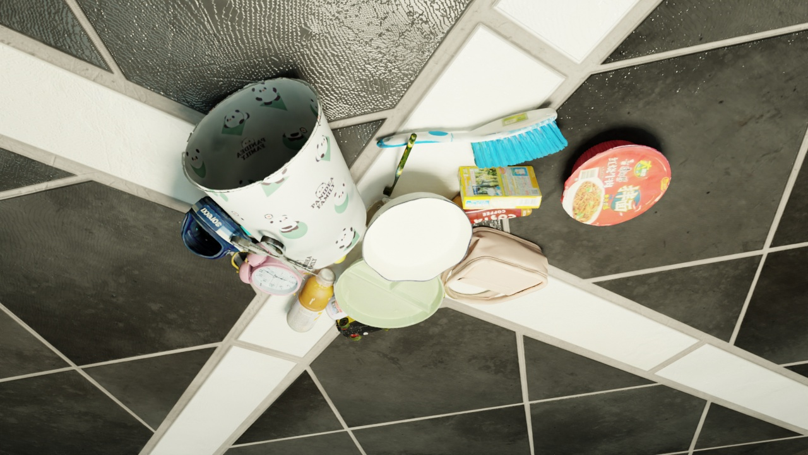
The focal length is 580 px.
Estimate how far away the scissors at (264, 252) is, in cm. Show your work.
Edges: (230, 239), (313, 275)
True size across the line of sight ≈ 14.7 cm
Size in the image = √((313 − 230)² + (275 − 239)²) = 90 px
Distance = focal length × true size ÷ size in the image = 580 × 14.7 ÷ 90 = 94.7 cm
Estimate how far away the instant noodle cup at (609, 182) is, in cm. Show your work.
Edges: (564, 182), (670, 182)
True size across the line of sight ≈ 19.5 cm
Size in the image = 670 − 564 = 106 px
Distance = focal length × true size ÷ size in the image = 580 × 19.5 ÷ 106 = 106.7 cm
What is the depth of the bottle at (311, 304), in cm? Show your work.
Edges: (330, 269), (295, 331)
True size across the line of sight ≈ 15.9 cm
Size in the image = √((330 − 295)² + (331 − 269)²) = 71 px
Distance = focal length × true size ÷ size in the image = 580 × 15.9 ÷ 71 = 129.9 cm
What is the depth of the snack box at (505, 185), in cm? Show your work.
Edges: (459, 190), (539, 189)
True size across the line of sight ≈ 14.6 cm
Size in the image = √((539 − 459)² + (190 − 189)²) = 80 px
Distance = focal length × true size ÷ size in the image = 580 × 14.6 ÷ 80 = 105.8 cm
